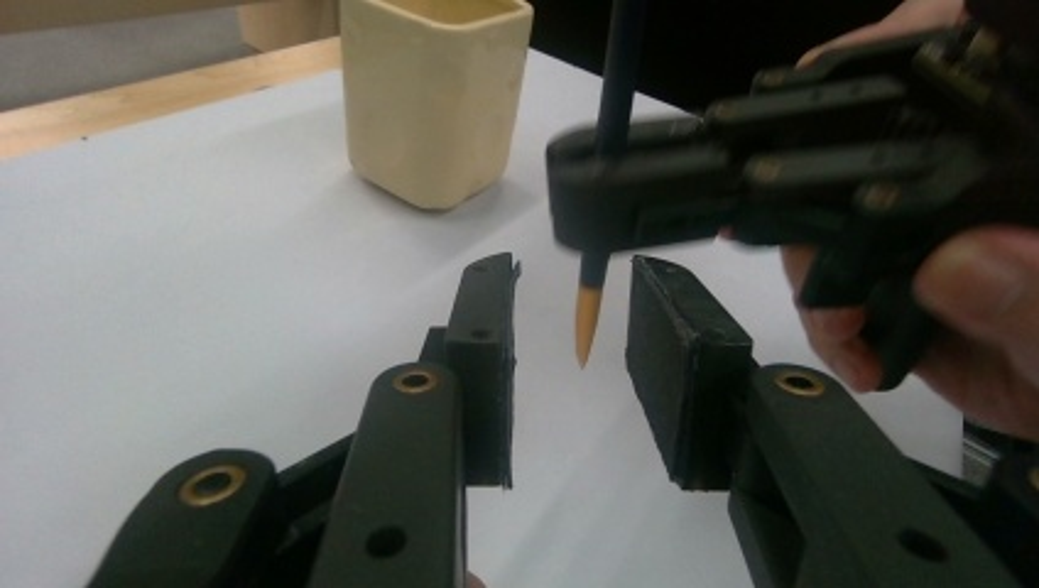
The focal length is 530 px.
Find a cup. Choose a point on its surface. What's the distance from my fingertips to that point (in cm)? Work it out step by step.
Where the fingertips would meet: pixel (567, 303), depth ~ 11.2 cm
Cup: pixel (434, 52), depth ~ 25.5 cm
Ahead = object depth - fingertip depth = 25.5 - 11.2 = 14.3 cm
Right of the fingertips ~ -5.1 cm
Down from the fingertips ~ -11.8 cm
Distance = sqrt(ahead**2 + right**2 + down**2) = sqrt(14.3**2 + (-5.1)**2 + (-11.8)**2) = 19.2 cm
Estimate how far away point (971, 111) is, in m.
0.132
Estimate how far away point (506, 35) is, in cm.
27.4
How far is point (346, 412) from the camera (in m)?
0.220
